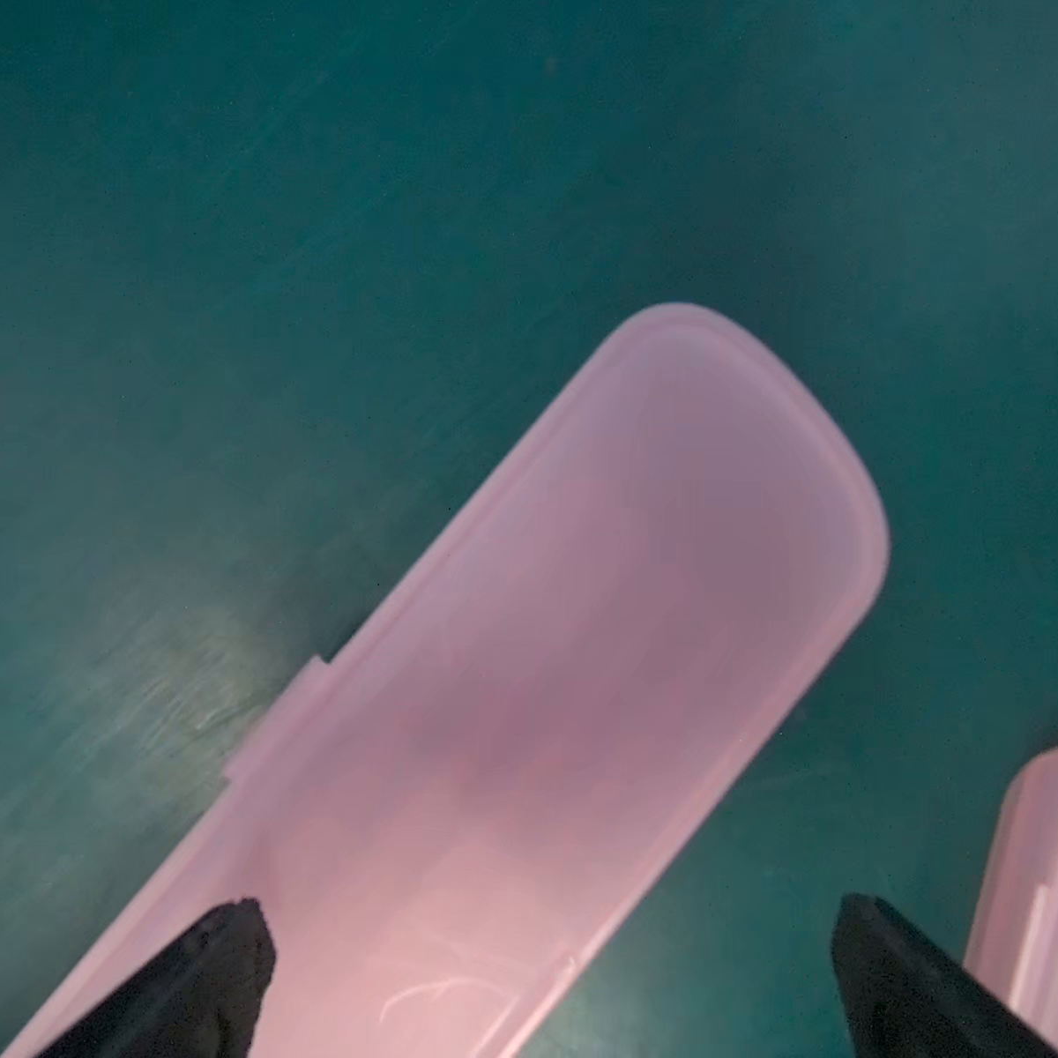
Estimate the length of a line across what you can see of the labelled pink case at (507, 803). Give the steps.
Real span ≈ 8.2 cm
Edges: (334, 660), (633, 906)
Span in the image = √((633 − 334)² + (906 − 660)²) = 387 px
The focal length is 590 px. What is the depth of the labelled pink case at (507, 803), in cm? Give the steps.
Depth = focal length × real span ÷ span in the image = 590 × 8.2 ÷ 387 = 12.5 cm
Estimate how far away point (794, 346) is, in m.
0.129
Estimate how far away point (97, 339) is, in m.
0.108
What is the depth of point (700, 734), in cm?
13.2
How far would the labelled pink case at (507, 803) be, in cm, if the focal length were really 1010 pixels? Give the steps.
Depth = focal length × real span ÷ span in the image = 1010 × 8.2 ÷ 387 = 21.4 cm
